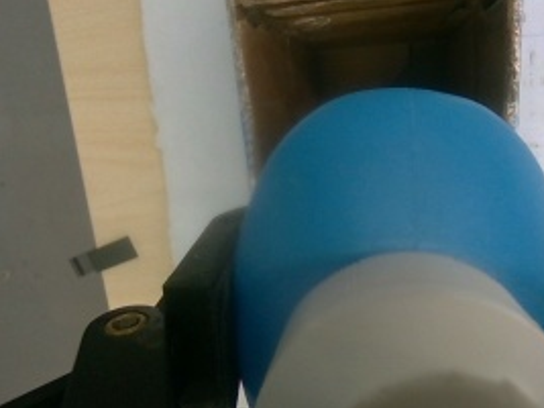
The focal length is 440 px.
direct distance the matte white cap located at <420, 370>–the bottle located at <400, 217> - 2.8 cm
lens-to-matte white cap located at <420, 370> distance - 4.7 cm
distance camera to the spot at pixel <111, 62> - 37.6 cm
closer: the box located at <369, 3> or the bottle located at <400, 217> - The bottle
